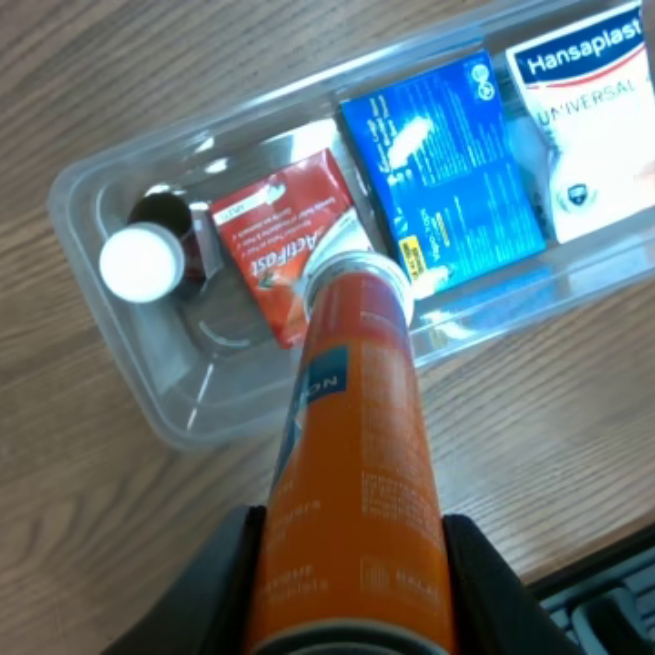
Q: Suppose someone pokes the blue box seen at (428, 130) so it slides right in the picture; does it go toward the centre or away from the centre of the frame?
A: Away from the centre
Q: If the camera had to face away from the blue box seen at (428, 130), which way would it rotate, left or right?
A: Left
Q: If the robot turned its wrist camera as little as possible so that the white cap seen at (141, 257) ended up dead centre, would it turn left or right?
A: Left
